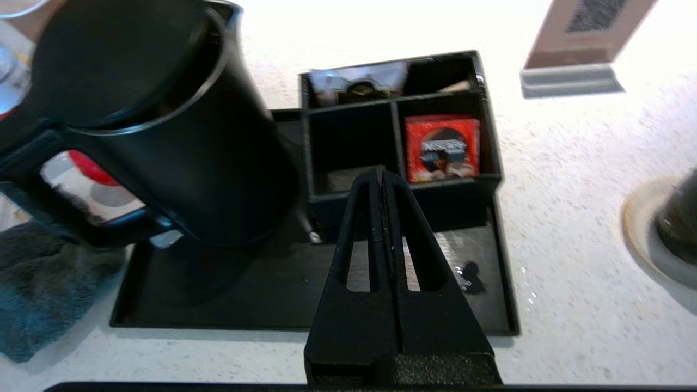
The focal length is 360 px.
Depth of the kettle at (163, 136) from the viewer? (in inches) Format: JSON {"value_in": 8.9}
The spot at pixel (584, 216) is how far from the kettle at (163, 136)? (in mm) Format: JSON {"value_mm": 374}
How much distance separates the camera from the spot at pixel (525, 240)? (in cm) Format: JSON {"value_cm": 34.1}
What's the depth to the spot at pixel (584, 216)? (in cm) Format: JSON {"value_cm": 34.4}
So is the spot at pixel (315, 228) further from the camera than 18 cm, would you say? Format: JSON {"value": true}
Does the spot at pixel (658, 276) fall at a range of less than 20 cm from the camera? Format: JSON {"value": false}
